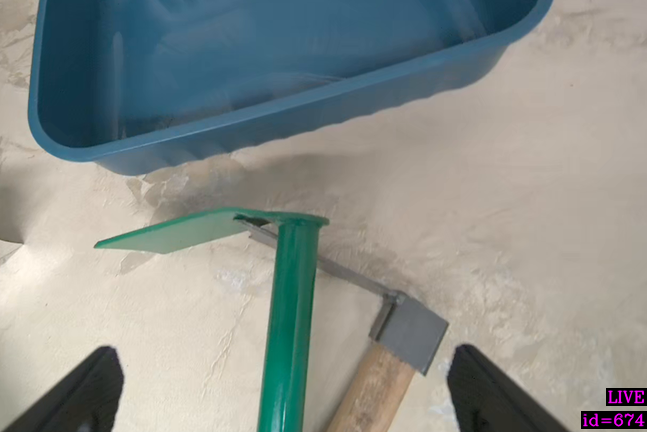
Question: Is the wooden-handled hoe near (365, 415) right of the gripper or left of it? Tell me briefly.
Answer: Right!

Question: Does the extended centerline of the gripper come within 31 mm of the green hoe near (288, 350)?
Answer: No.

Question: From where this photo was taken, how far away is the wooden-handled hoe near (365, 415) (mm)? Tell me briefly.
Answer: Somewhere near 194 mm.

